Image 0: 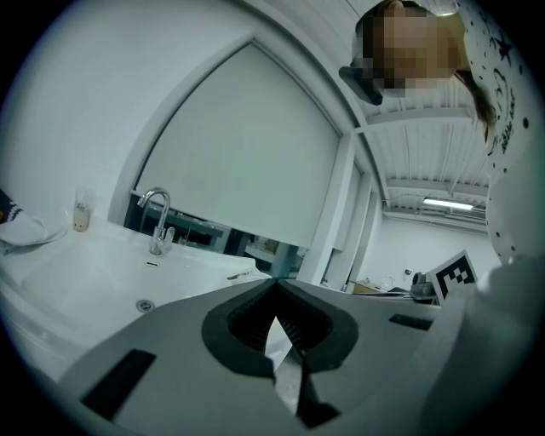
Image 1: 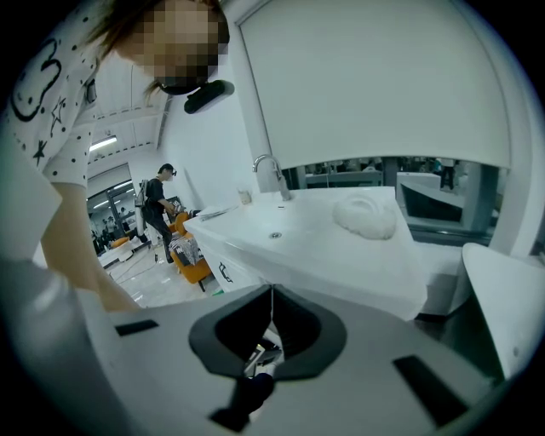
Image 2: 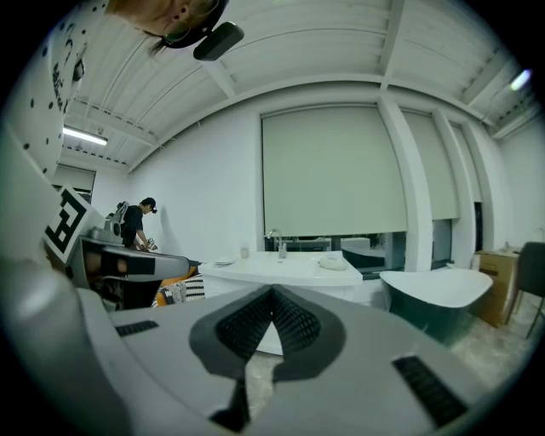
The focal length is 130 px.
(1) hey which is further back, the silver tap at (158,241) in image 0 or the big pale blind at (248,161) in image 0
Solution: The big pale blind, by depth.
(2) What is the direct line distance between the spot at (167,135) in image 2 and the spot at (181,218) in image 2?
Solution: 60.5 inches
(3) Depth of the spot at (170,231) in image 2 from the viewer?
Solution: Looks like 62.9 inches.
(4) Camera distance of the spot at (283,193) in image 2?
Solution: 53.3 inches, roughly.
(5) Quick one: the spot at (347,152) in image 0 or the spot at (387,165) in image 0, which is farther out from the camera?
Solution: That would be the spot at (387,165) in image 0.
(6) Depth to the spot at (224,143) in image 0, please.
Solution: Its depth is about 28.0 inches.
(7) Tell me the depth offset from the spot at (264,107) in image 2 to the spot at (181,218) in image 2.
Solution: Looks like 8.2 inches.
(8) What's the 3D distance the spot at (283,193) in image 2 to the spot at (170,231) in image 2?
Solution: 67.0 inches
